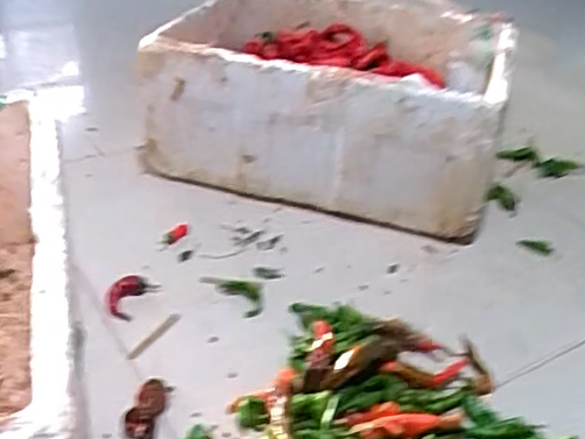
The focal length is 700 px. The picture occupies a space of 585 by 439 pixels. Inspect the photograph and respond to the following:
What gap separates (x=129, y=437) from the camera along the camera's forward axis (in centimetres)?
78.2

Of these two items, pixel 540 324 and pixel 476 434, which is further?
pixel 540 324

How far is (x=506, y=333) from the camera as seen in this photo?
0.991 m

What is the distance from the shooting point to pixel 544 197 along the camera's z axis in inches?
54.61

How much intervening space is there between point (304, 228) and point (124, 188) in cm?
36.4

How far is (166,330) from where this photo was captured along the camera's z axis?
0.939 meters

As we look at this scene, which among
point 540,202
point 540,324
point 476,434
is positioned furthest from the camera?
point 540,202

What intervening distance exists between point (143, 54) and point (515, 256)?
71.9 centimetres

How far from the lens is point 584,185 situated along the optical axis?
4.692 ft

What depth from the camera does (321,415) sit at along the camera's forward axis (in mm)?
792

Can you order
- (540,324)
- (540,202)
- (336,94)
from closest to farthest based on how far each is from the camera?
(540,324), (336,94), (540,202)

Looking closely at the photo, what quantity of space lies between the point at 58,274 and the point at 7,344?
0.271m

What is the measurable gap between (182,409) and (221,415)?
0.160 feet

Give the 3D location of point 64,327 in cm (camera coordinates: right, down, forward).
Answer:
(-19.0, 9.0, 58.3)

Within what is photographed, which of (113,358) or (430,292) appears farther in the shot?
(430,292)

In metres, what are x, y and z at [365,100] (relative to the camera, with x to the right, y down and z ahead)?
(0.118, -0.193, 1.128)

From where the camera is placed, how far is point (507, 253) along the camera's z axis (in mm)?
1178

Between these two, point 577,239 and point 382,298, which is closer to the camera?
point 382,298

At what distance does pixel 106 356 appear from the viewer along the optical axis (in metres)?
0.874

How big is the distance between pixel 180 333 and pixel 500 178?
0.808m

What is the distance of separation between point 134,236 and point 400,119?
466 mm

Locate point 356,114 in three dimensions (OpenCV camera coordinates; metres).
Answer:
(0.104, -0.172, 1.141)

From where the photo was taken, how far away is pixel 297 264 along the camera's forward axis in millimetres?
1093
